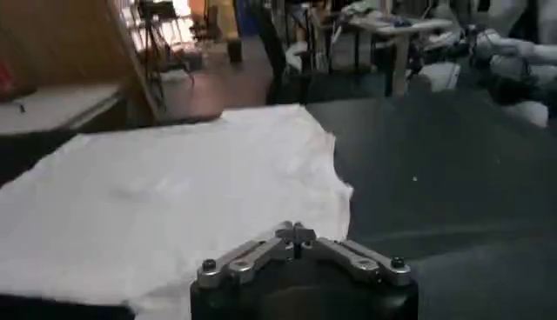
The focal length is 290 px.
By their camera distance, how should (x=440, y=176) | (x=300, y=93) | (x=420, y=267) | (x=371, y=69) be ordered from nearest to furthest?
(x=420, y=267) < (x=440, y=176) < (x=300, y=93) < (x=371, y=69)

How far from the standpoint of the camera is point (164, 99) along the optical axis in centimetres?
368.4

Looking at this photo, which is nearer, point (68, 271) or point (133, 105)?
point (68, 271)

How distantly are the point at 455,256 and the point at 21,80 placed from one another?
6.490 ft

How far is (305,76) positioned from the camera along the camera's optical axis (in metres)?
1.64

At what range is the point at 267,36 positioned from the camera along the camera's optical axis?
1.71 meters

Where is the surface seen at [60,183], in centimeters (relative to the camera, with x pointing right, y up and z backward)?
(-41.7, -3.8, -53.1)

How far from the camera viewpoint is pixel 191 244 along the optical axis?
0.36 meters

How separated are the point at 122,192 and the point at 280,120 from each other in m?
0.35

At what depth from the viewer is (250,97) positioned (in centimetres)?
344.7

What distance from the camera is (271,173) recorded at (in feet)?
1.57

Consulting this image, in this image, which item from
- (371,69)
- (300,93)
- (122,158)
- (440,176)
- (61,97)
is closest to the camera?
(440,176)

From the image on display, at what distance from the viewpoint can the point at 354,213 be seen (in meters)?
0.37

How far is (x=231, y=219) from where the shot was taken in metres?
0.39

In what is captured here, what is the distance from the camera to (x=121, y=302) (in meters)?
0.29

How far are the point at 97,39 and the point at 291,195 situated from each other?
1426mm

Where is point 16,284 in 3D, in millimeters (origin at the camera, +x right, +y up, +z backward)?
(-309, -142, -330)

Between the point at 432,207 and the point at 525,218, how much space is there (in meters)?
0.10

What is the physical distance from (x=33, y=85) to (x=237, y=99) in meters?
2.14

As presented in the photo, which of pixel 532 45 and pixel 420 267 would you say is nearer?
pixel 420 267

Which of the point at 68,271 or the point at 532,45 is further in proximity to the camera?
the point at 532,45

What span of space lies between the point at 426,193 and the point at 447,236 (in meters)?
0.08

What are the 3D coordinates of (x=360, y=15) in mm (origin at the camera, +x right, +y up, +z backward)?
(601, 1112, -2110)
